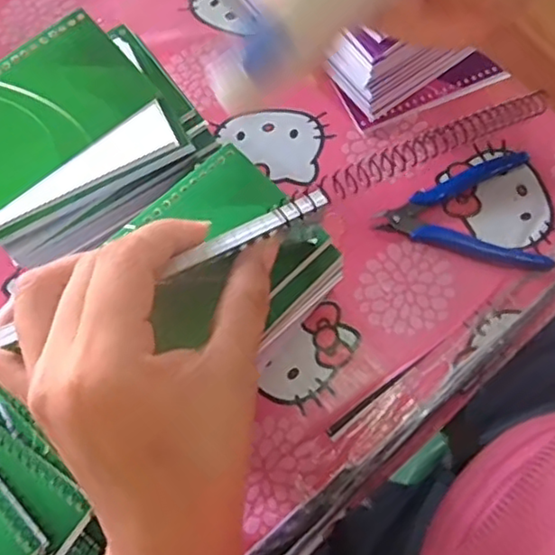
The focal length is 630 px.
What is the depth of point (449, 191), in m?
0.443
